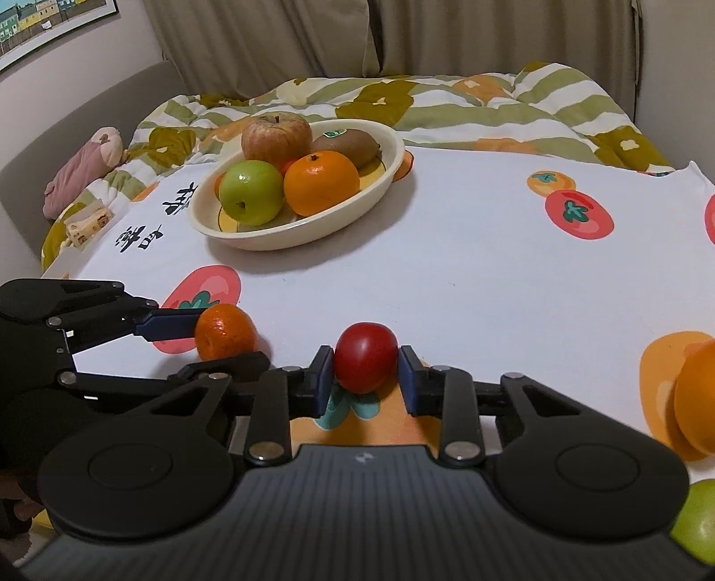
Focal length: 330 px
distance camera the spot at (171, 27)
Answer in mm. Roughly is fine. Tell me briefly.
About 1125 millimeters from the camera.
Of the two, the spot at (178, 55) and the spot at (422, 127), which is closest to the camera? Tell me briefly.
The spot at (422, 127), I think.
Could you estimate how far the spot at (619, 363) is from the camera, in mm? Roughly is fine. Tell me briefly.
136 millimeters, roughly.
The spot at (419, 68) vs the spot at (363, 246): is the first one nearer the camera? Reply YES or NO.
NO
